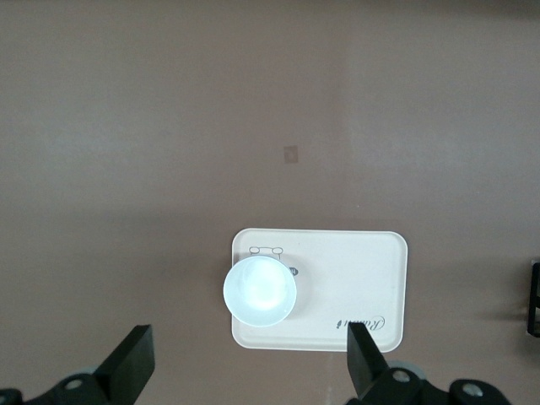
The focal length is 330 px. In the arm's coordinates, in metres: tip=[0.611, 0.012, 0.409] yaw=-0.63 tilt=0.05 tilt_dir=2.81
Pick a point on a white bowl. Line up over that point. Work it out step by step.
White bowl: at (259, 287)
Spot straight below the gripper: (278, 217)
Error right in the image: about -0.034 m
Error up in the image: about -0.120 m
Image right, in the arm's axes = (cos(yaw), sin(yaw)) = (cos(-0.63), sin(-0.63)) = (0.808, -0.589)
Image up, in the arm's axes = (-sin(yaw), cos(yaw)) = (0.589, 0.808)
Move = error right * image right + error up * image up = -0.034 * (0.808, -0.589) + (-0.120) * (0.589, 0.808) = (-0.098, -0.077) m
New position = tip + move = (0.611, 0.012) + (-0.098, -0.077) = (0.513, -0.065) m
Length of the move = sqrt((-0.098)^2 + (-0.077)^2) = 0.125 m
Lined up to begin with (within 0.02 m)? 0.125 >= 0.02, so no
